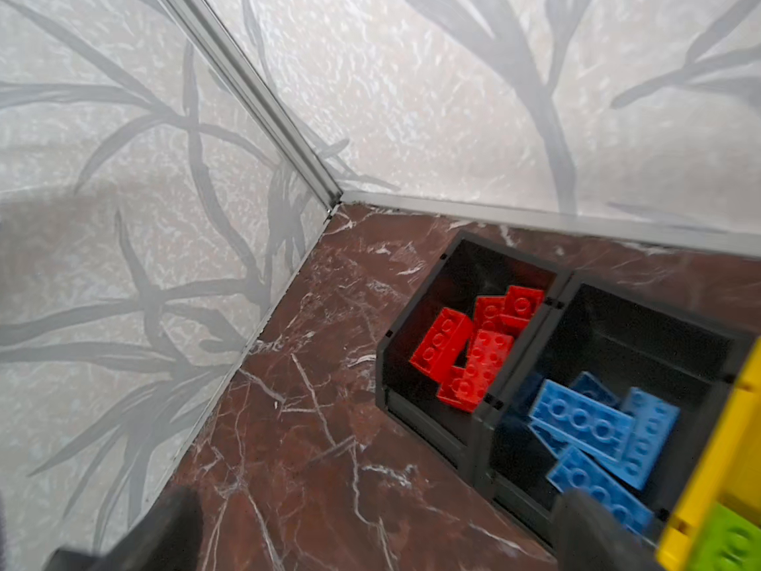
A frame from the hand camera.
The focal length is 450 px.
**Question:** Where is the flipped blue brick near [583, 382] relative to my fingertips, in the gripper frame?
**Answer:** Right 17.3 cm, down 16.9 cm, forward 22.5 cm.

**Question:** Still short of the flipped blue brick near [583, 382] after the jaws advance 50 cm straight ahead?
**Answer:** No.

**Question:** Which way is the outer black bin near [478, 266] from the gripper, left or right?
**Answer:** Right.

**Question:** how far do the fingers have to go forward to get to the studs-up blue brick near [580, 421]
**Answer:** ~19.0 cm.

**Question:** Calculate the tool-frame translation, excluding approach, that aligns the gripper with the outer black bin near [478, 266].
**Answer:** Right 10.8 cm, down 13.7 cm.

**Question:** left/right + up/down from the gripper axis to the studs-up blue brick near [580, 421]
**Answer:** Right 15.6 cm, down 17.3 cm.

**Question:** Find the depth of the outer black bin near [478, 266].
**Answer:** ~47.1 cm.

